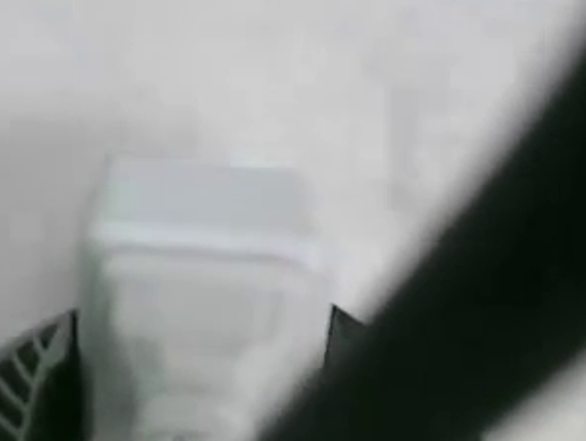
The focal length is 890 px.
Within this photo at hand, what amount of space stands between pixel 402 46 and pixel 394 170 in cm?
1.9

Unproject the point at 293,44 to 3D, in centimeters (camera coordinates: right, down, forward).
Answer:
(0.0, -2.4, 12.3)

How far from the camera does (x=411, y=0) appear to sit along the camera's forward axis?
0.122 metres

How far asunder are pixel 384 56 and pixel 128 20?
0.035m

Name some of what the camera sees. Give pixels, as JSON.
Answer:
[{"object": "white rectangular plastic connector block", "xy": [197, 268]}, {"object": "thick black cable", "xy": [522, 241]}]

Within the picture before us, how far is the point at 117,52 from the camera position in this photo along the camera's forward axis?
11.9 cm

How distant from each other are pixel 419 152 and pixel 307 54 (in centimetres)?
2.3

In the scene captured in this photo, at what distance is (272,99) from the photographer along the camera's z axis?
12.6 cm

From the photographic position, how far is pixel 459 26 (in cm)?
12.5

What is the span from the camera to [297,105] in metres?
0.127

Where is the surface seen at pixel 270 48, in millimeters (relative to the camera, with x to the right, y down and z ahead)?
(-3, -24, 122)

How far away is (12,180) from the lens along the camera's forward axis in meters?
0.126

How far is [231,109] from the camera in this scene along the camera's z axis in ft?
0.415

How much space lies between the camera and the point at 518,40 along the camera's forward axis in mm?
128

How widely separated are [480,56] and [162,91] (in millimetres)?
44
